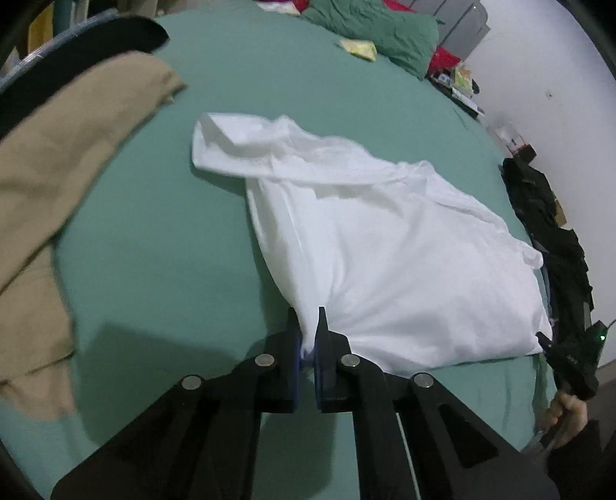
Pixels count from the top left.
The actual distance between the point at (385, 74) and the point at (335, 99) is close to 0.402 m.
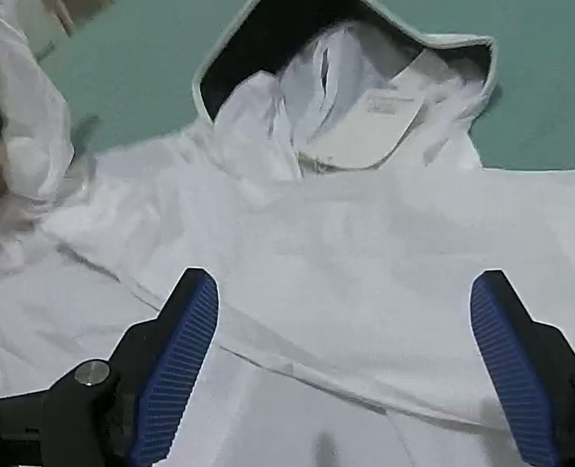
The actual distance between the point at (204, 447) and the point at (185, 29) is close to 0.546 m.
